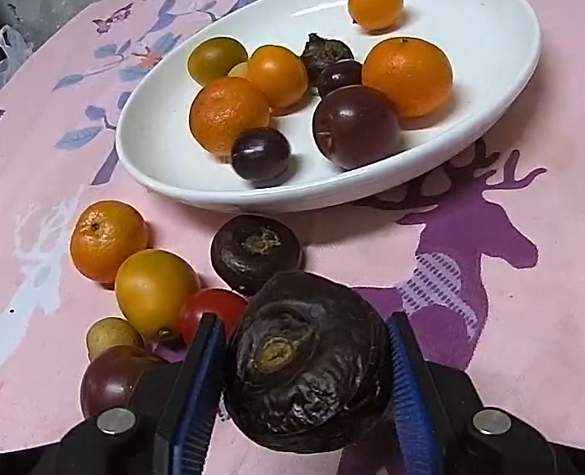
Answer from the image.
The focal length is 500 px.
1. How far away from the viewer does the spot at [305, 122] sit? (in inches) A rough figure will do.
roughly 11 inches
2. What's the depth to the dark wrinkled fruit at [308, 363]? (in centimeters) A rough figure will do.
roughly 11 centimeters
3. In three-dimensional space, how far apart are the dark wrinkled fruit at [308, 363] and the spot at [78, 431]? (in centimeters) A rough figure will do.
roughly 5 centimeters
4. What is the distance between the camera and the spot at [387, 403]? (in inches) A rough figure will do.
roughly 5 inches
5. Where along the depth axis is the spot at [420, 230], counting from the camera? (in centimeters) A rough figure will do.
roughly 21 centimeters
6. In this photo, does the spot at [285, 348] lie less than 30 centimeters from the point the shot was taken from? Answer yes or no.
yes
